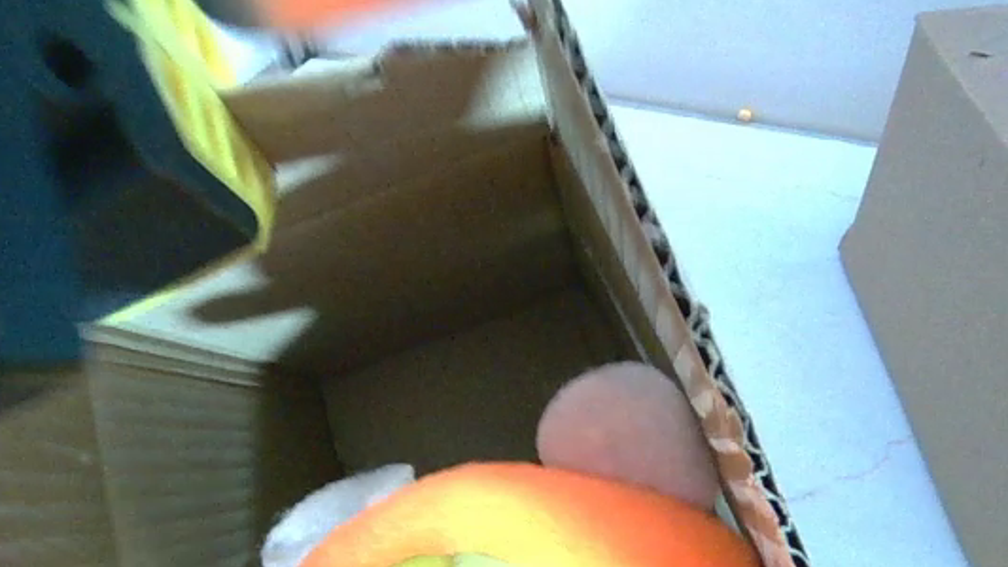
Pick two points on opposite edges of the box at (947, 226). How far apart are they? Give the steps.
Physical size ≈ 24.5 cm
Edges: (947, 12), (947, 515)
Size in the image = 515 - 12 = 503 px
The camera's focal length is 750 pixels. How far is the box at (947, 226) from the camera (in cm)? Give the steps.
Distance from the camera = focal length * physical size / size in the image = 750 * 24.5 / 503 = 36.5 cm
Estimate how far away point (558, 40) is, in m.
0.111
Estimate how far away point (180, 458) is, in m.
0.220
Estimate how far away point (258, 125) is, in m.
0.130
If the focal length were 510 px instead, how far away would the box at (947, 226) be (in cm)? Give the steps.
Distance from the camera = focal length * physical size / size in the image = 510 * 24.5 / 503 = 24.8 cm
